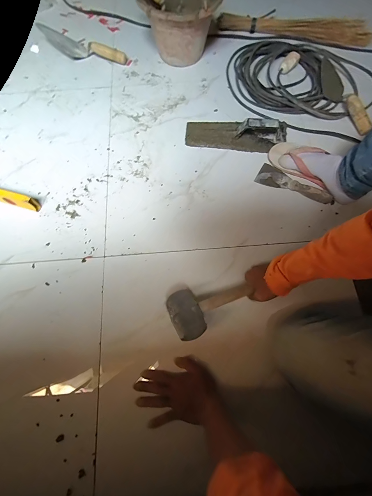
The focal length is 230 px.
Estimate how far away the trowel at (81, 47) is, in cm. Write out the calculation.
Opposite edges: (38, 28), (128, 59)
Real size ≈ 33.7 cm
Size in the image = sqrt((128 - 38)^2 + (59 - 28)^2) = 95 px
Depth = focal length * real size / size in the image = 230 * 33.7 / 95 = 81.6 cm
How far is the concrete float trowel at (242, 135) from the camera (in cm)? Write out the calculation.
Opposite edges: (185, 132), (286, 136)
Real size ≈ 29.3 cm
Size in the image = sqrt((286 - 185)^2 + (136 - 132)^2) = 101 px
Depth = focal length * real size / size in the image = 230 * 29.3 / 101 = 66.7 cm
